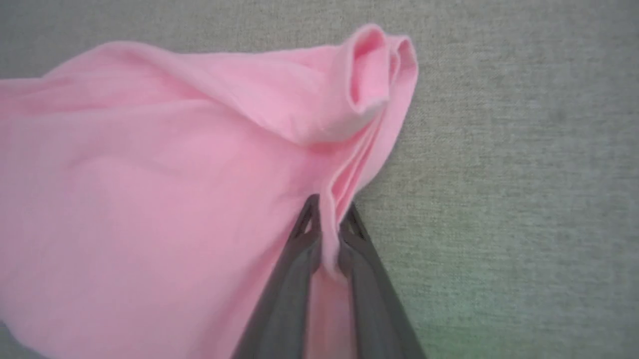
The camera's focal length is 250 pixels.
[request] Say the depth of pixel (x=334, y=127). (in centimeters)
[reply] 9.6 cm
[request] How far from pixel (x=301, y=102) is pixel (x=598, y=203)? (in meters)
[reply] 0.116 m
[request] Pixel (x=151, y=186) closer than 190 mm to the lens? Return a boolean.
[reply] True
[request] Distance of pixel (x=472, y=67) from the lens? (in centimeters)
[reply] 9.8 cm
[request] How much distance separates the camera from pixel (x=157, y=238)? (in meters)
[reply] 0.115 m
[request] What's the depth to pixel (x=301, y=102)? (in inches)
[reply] 4.2 in
